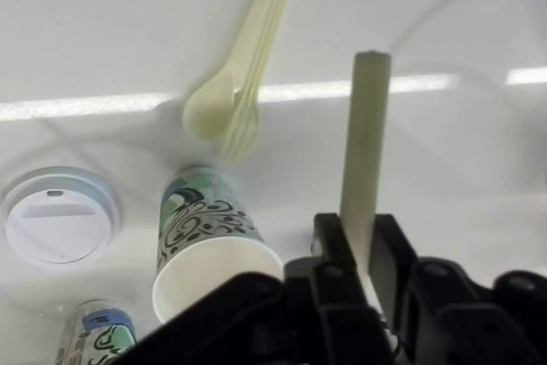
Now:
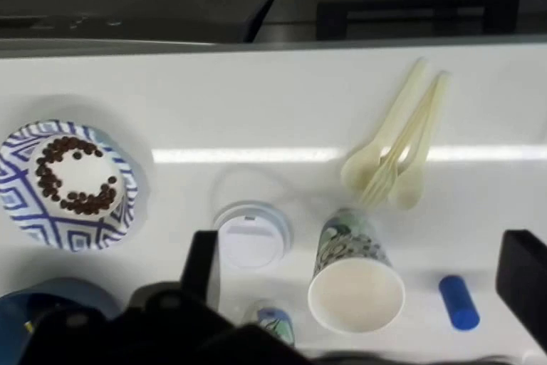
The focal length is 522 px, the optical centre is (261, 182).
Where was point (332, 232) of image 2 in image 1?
[178, 200]
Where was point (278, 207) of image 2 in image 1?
[96, 171]
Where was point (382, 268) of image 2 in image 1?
[252, 245]
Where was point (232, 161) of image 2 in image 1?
[15, 110]
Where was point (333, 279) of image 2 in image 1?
[186, 270]
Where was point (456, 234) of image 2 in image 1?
[329, 184]
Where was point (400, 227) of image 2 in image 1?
[263, 183]
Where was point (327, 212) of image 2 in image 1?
[169, 171]
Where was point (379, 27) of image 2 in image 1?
out of view
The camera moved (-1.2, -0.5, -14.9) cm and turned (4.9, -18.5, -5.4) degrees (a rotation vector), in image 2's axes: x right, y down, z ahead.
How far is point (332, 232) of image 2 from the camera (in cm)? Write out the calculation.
Same point in image 1: (178, 200)
Lens distortion: small
With the camera's turn undone = (178, 200) rotated by (-4.9, 18.5, 5.4) degrees = (344, 245)
Parallax in y = 245 − 232 = 13 px
Pixels from centre = 245 − 182 = 63 px
Depth = (focal length × move down − pixels from centre × move ahead) / parallax = (522 × (-0.5) − 63 × (-14.9)) / 13 = (-261 − (-938.7)) / 13 = 677.7 / 13 = 52.1 cm
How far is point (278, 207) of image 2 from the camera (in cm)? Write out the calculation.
Same point in image 1: (96, 171)
Lens distortion: small
With the camera's turn undone = (96, 171) rotated by (-4.9, 18.5, 5.4) degrees = (269, 208)
Parallax in x = 269 − 278 = -9 px, too small to triangulate
Estimated depth ≈ 56.5 cm
